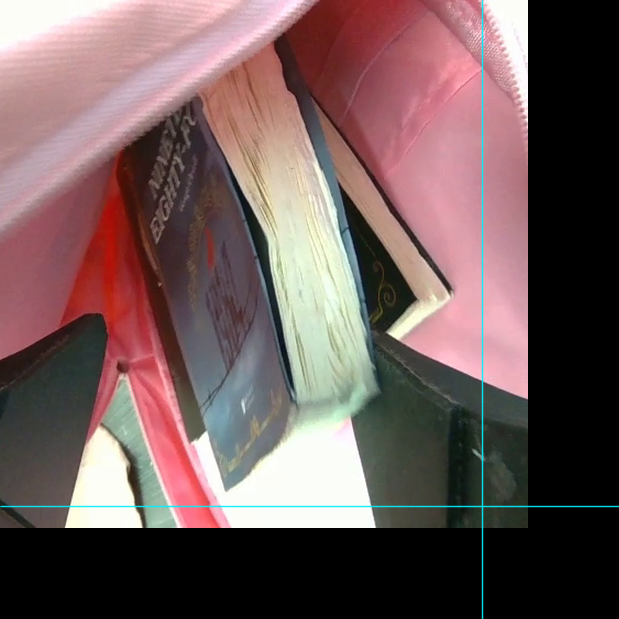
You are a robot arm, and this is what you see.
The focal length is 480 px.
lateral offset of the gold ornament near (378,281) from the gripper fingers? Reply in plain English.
58mm right or so.

